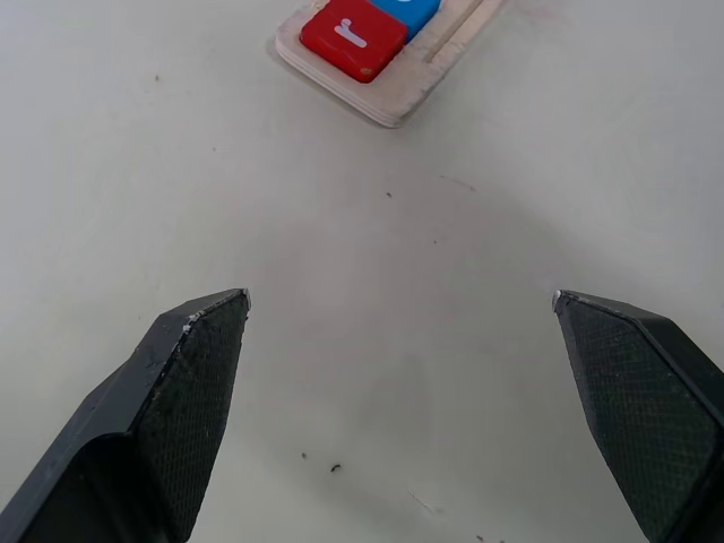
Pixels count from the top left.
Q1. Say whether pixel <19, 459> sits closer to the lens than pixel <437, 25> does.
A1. yep

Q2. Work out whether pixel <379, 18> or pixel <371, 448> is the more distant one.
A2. pixel <379, 18>

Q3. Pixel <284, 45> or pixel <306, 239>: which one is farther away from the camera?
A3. pixel <284, 45>

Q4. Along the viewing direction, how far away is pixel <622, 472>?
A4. 7.7 cm

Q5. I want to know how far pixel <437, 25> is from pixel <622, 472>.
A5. 17.5 cm

